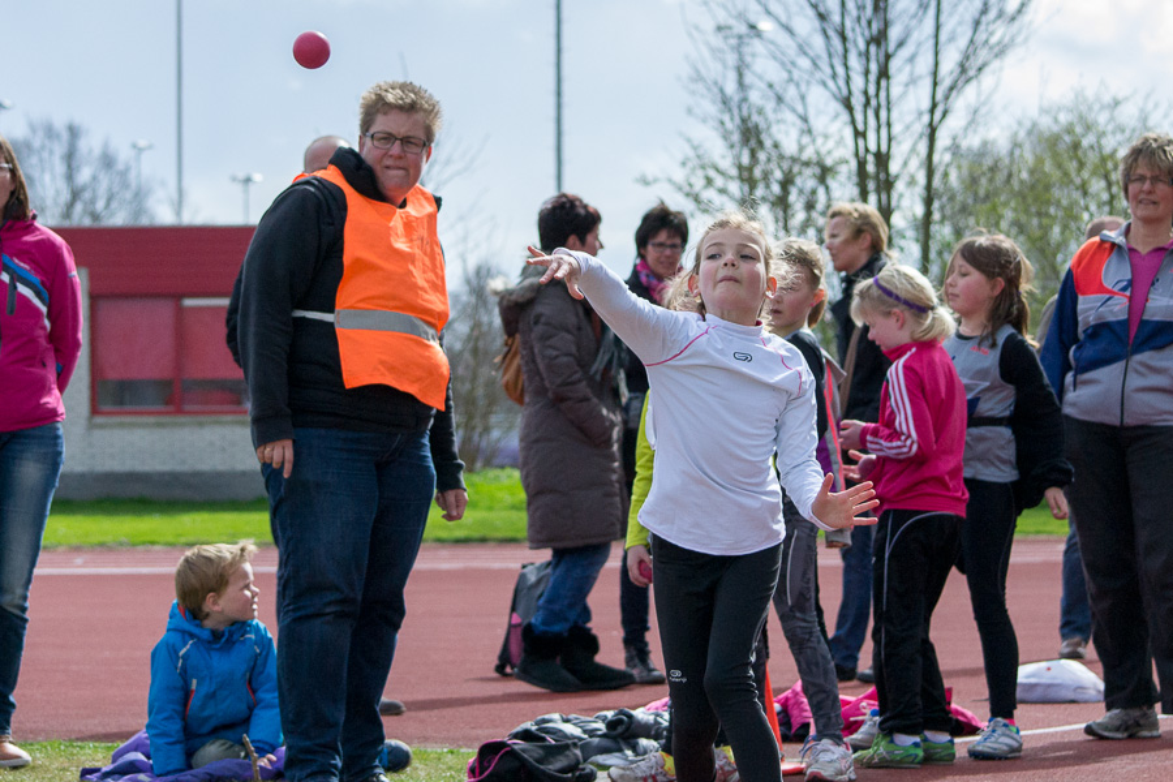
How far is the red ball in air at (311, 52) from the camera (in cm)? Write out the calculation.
Endpoints: (292, 50), (330, 50)
True size ≈ 15.5 cm
Apparent size = 330 - 292 = 38 px
Focal length ≈ 2630 px
Depth = focal length × true size / apparent size = 2630 × 15.5 / 38 = 1072.8 cm
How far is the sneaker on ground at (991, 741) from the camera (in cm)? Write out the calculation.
Endpoints: (968, 746), (1022, 746)
True size ≈ 21.2 cm
Apparent size = 1022 - 968 = 54 px
Depth = focal length × true size / apparent size = 2630 × 21.2 / 54 = 1032.5 cm
